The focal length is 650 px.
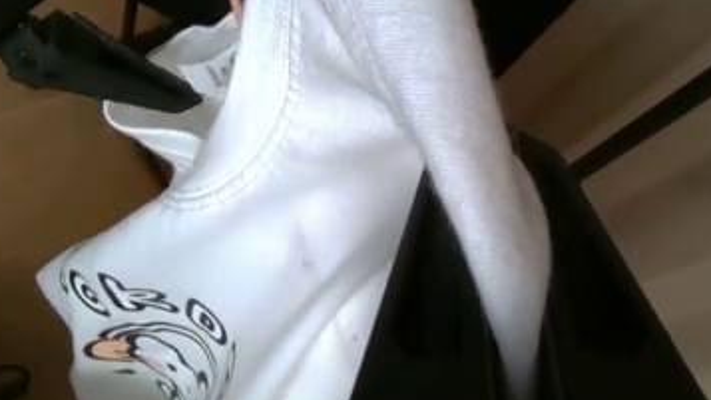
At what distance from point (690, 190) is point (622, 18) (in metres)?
0.227

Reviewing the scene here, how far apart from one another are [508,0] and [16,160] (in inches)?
38.08

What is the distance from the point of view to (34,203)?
3.975ft

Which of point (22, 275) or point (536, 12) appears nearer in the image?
point (536, 12)

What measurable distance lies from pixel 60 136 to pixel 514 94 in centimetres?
84.8

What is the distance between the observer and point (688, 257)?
791 mm

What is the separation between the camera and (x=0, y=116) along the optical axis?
124.6 centimetres

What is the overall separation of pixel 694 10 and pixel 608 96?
0.549 feet

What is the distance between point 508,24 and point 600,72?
0.188 m

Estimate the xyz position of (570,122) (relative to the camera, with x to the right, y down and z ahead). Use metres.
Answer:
(0.298, -0.107, 0.856)

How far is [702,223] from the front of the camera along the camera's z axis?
29.69 inches

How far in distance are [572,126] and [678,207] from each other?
0.585 feet

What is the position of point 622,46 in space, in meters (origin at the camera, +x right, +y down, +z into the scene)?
(0.322, -0.185, 0.737)

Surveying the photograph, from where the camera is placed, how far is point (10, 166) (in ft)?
4.002

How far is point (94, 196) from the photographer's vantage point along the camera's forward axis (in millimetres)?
1250

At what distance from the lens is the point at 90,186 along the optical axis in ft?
4.116

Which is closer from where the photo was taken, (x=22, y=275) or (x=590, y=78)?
(x=590, y=78)

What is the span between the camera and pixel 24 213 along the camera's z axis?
1200 millimetres

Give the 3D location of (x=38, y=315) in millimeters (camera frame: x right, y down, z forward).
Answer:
(-520, 191, 1151)

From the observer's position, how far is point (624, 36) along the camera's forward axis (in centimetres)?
72.8
